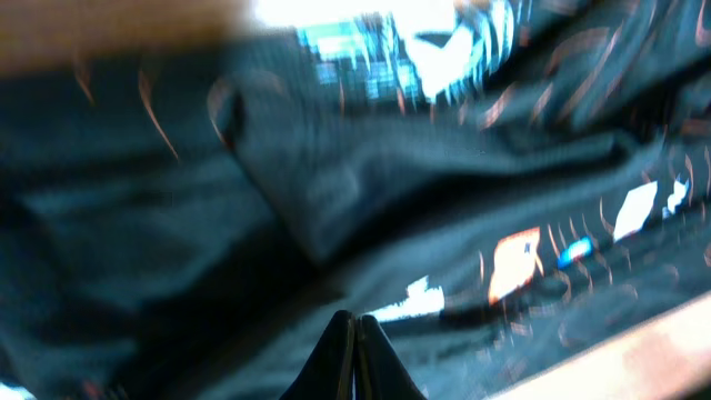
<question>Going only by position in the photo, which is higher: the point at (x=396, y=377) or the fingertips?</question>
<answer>the fingertips</answer>
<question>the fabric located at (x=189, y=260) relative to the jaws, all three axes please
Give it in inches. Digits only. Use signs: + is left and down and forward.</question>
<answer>[2.1, -0.1, 1.0]</answer>
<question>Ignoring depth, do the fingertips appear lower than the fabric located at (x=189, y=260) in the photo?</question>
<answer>yes</answer>
